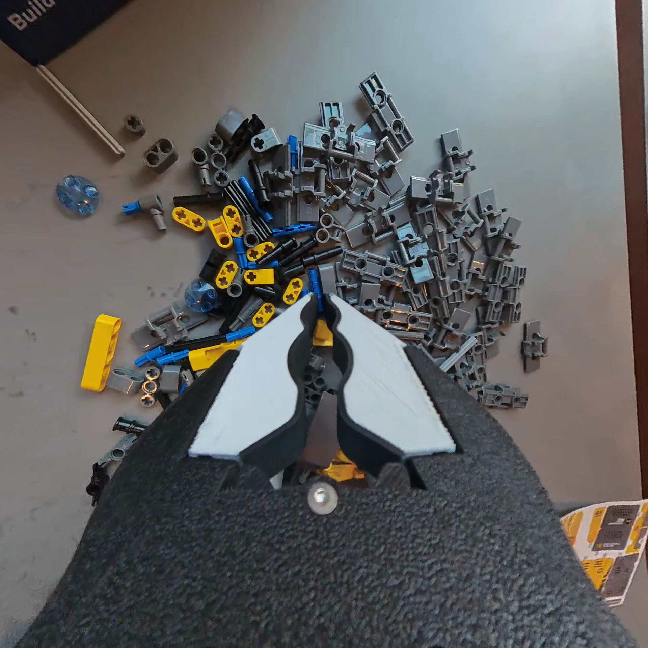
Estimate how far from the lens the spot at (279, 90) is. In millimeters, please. ~136 millimeters.
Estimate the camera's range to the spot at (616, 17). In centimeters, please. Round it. ~16 centimeters.
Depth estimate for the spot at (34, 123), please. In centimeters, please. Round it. ~12 centimeters.
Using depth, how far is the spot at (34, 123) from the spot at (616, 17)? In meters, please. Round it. ~0.32 meters.
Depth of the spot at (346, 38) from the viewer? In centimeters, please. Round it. ~14 centimeters.
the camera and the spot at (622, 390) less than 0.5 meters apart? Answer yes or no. Yes.
